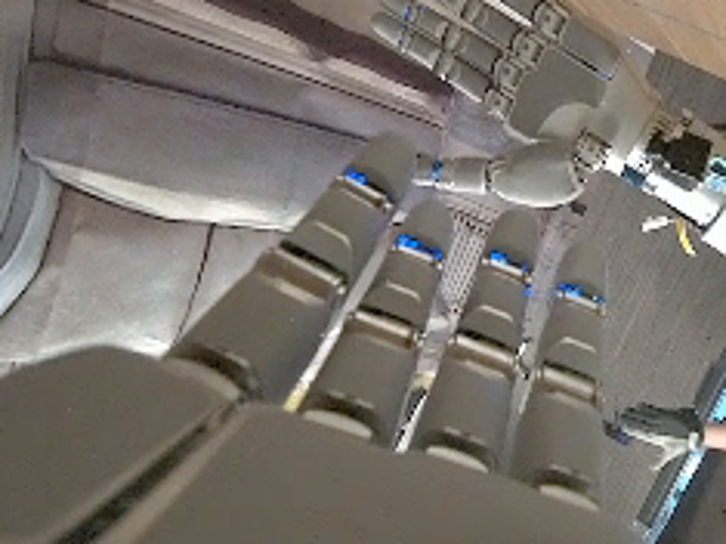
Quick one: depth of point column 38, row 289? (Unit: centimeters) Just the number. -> 71.9
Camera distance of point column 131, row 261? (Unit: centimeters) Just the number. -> 76.8
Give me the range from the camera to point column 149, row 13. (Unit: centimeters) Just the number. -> 70.5
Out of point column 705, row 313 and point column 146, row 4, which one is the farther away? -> point column 705, row 313
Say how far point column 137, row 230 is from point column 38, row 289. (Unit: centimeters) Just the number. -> 9.5
